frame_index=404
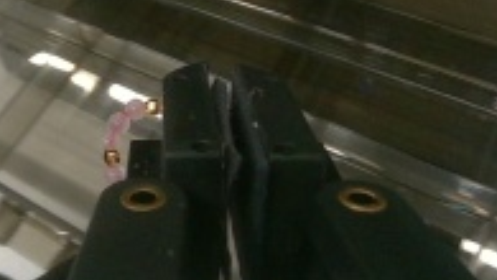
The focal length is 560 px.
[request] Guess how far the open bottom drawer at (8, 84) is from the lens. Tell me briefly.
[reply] Depth: 28.1 centimeters.
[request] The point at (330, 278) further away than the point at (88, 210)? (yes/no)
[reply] no
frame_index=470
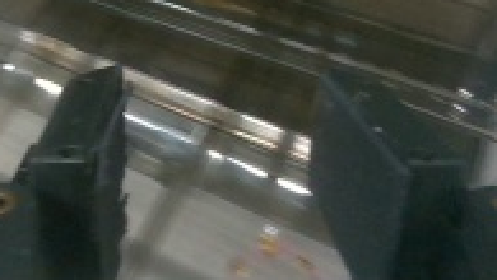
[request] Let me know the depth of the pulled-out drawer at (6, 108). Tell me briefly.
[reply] The pulled-out drawer at (6, 108) sits about 27.4 centimeters away.
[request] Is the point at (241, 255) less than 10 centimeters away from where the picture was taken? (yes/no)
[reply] no
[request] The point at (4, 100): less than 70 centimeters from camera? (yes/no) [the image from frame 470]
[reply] yes
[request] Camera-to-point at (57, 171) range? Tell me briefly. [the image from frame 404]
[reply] Maybe 25.6 centimeters.
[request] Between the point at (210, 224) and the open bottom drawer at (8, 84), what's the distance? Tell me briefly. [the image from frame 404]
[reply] 23.9 centimeters or so.
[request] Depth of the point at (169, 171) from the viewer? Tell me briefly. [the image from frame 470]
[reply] Maybe 25.9 centimeters.
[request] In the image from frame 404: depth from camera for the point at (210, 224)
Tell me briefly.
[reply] I'd say 8.0 centimeters.
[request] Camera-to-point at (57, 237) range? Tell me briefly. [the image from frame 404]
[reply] Estimated at 14.9 centimeters.
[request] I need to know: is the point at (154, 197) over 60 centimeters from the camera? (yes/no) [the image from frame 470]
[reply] no
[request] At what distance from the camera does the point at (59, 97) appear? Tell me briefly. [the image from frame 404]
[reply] Approximately 27.6 centimeters.
